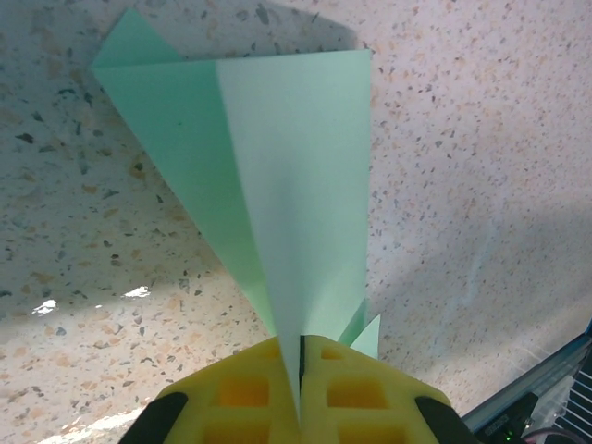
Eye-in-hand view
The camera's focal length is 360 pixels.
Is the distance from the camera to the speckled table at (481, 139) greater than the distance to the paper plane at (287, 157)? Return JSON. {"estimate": true}
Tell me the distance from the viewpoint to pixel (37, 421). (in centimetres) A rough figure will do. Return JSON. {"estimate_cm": 10}
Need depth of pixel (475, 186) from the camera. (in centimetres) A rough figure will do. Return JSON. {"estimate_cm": 19}
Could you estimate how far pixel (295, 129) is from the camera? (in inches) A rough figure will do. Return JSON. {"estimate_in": 4}
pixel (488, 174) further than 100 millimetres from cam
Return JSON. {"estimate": true}
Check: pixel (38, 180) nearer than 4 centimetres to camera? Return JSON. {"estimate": false}
